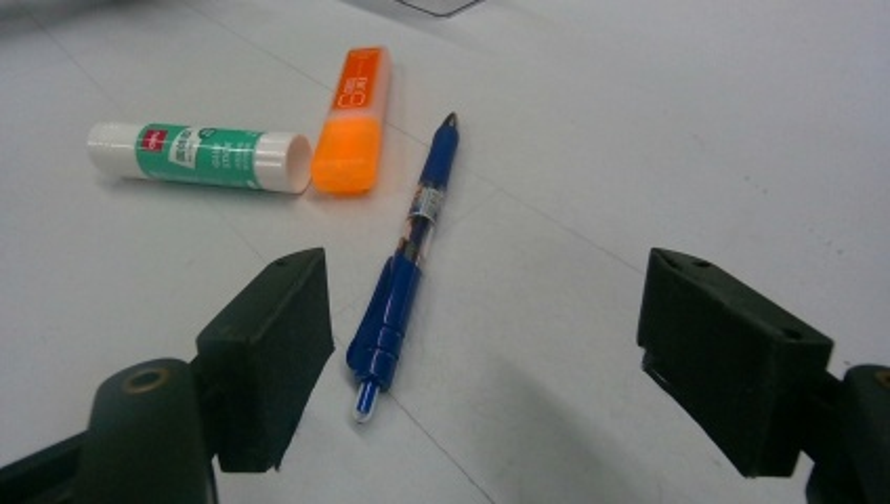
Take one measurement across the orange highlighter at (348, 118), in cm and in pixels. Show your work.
Actual size ≈ 2.5 cm
Opposite edges: (328, 115), (382, 124)
Apparent size = sqrt((382 - 328)^2 + (124 - 115)^2) = 55 px
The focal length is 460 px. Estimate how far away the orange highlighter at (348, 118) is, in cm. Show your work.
Depth = focal length * actual size / apparent size = 460 * 2.5 / 55 = 20.9 cm
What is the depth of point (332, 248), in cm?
18.1
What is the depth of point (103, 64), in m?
0.299
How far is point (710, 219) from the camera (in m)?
0.178
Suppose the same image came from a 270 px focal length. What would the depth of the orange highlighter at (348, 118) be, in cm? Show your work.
Depth = focal length * actual size / apparent size = 270 * 2.5 / 55 = 12.3 cm
